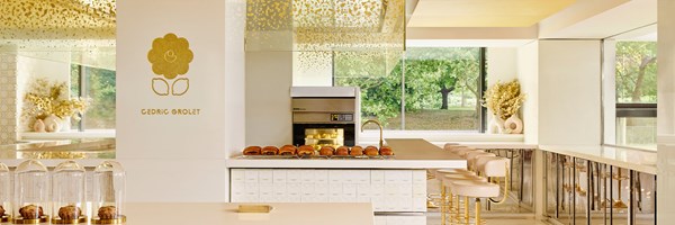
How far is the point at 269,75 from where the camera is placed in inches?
293

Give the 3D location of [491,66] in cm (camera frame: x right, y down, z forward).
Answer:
(211, -63, 919)

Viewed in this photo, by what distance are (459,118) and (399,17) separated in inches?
191

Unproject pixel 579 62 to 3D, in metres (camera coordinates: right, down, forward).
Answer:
(2.91, -0.60, 8.04)

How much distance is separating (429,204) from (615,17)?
2.65 m

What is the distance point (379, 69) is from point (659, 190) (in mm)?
2625

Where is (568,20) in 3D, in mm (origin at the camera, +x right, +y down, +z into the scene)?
(2389, -947, 6910)

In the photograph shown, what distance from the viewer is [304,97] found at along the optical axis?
761 centimetres

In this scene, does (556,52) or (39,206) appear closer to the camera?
(39,206)

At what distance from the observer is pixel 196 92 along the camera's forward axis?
4.79m

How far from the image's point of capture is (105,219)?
2373 mm

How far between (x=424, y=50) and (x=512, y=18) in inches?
83.5

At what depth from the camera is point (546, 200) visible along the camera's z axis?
802 centimetres

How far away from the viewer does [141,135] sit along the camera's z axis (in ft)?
15.8

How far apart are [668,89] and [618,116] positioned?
3.84 metres

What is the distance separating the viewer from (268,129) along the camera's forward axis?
7.46 meters

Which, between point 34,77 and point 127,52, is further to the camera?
point 34,77

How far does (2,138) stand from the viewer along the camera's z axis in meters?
8.48

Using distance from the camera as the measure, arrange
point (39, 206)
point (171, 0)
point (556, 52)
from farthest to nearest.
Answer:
point (556, 52) > point (171, 0) > point (39, 206)

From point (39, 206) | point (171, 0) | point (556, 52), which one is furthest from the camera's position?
point (556, 52)

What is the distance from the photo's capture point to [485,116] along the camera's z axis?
957 cm

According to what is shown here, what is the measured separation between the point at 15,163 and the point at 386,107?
5.81 metres

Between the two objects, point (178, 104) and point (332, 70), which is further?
point (332, 70)
